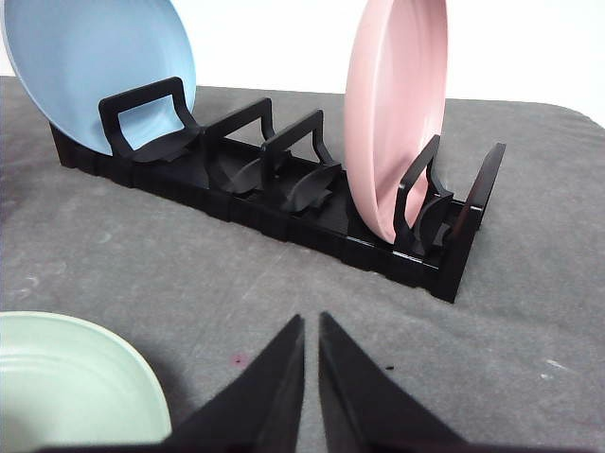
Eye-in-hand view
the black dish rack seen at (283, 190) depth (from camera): 0.39 meters
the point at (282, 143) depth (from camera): 0.35 meters
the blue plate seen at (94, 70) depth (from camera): 0.42 meters
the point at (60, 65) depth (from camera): 0.39 meters
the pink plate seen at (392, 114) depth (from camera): 0.36 meters
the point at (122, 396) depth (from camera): 0.22 meters
